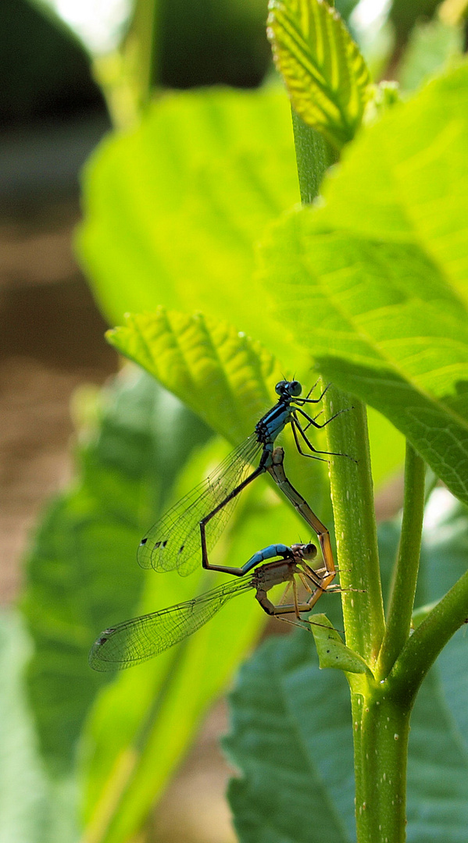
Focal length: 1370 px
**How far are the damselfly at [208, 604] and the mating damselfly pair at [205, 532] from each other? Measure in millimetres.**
around 8 mm

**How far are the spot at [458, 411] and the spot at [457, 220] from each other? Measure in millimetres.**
around 14 mm

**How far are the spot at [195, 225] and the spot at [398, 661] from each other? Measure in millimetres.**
around 67 mm

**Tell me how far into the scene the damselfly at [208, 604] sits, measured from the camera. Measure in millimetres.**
around 139 mm

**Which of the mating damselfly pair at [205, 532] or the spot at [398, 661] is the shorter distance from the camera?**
the spot at [398, 661]

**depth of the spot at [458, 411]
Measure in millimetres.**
around 88 mm

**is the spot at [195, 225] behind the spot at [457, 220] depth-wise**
yes

